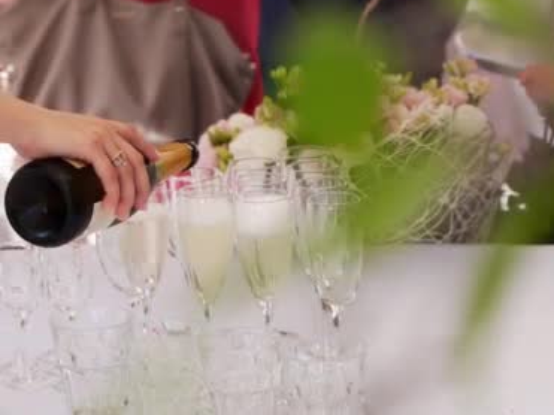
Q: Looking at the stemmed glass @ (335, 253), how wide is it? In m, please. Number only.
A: 0.06
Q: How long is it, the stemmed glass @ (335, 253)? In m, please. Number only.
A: 0.19
